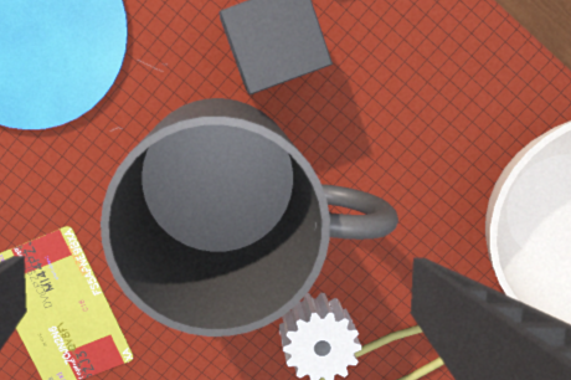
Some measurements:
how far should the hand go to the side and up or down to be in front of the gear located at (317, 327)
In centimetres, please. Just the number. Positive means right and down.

(+5.0, +7.2)

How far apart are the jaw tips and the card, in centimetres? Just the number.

17.4

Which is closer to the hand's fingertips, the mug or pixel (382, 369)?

mug

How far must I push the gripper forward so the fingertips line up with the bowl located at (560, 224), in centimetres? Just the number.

12.5

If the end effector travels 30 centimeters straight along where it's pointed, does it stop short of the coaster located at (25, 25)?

nope

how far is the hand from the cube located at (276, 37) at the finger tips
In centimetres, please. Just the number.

11.7

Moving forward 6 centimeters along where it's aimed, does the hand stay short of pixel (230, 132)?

yep

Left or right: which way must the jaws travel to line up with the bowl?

right

